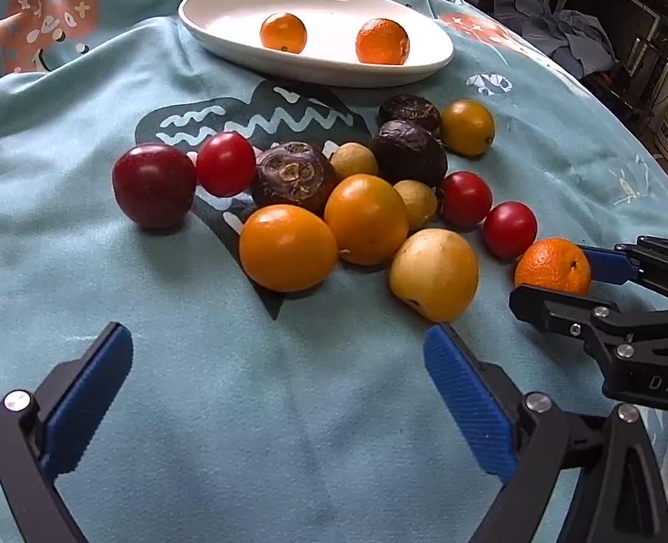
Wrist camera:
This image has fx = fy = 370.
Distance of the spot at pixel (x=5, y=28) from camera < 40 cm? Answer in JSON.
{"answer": true}
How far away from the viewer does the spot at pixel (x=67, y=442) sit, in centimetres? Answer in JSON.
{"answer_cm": 6.0}
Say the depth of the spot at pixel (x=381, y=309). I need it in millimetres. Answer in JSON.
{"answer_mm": 159}
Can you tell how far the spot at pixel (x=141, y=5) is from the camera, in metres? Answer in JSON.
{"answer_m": 0.275}
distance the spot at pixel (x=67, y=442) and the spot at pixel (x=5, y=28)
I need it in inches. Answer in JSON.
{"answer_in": 14.0}
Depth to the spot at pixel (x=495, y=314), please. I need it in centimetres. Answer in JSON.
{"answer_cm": 16.8}
